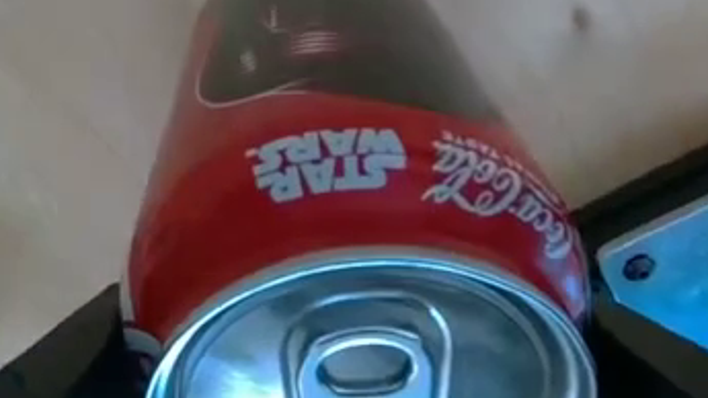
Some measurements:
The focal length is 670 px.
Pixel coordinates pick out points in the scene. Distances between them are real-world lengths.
How far is point (298, 257) from point (598, 21)? Round it. Reply in plain English.

The actual distance between point (298, 257) and point (598, 21) is close to 15 centimeters.

Checking: how far is point (273, 230) from my camera right now? Round it. Reply in plain English.

Relative to the camera, point (273, 230) sits at a depth of 7 centimeters.

Tell me if point (598, 21) is farther away than point (298, 257). Yes or no?

Yes

How far does point (171, 93) lie from the point of view of this shot? Round it. Reply in plain English.

Looking through the camera, point (171, 93) is about 18 centimeters away.

From the camera's point of view, which is nearer: point (561, 62) or point (378, 255)? Reply in plain English.

Of point (378, 255) and point (561, 62), the one nearer the lens is point (378, 255).

